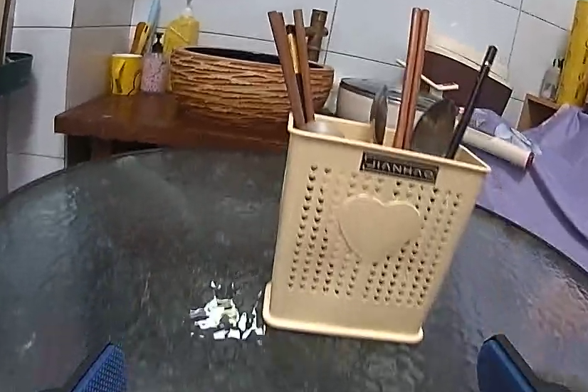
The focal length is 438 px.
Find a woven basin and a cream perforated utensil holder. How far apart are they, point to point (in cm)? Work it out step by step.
Woven basin: pixel (251, 83), depth ≈ 83.7 cm
Cream perforated utensil holder: pixel (372, 236), depth ≈ 30.2 cm
Difference across the image ≈ 31.7 cm
Depth difference = 83.7 − 30.2 = 53.5 cm
Straight-line distance = √(difference across the image² + depth difference²) = √(31.7² + 53.5²) = 62.2 cm
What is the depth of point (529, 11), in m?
1.197
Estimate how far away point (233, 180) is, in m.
0.626
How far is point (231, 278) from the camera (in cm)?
39.1
